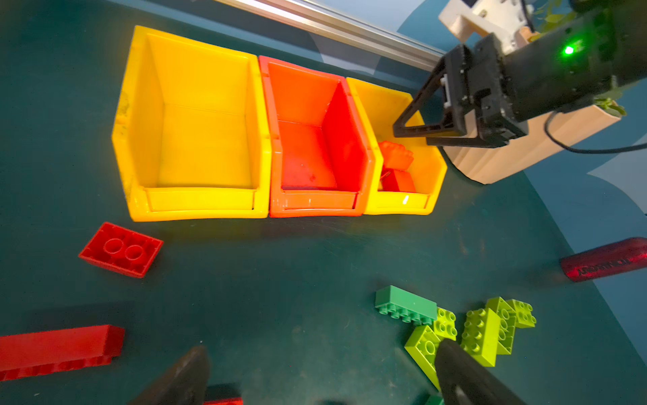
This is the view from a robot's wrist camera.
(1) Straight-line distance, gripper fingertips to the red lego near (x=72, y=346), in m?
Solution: 0.180 m
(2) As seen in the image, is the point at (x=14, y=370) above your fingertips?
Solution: no
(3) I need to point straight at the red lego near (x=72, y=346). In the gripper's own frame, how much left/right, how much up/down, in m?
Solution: left by 0.168 m, then down by 0.057 m
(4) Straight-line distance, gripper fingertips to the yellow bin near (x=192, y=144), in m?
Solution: 0.266 m
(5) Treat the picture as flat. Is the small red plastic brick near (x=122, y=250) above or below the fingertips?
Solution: above
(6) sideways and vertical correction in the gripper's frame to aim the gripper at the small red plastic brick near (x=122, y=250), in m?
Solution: left by 0.169 m, then down by 0.027 m
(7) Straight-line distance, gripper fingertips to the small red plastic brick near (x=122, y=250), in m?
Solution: 0.195 m
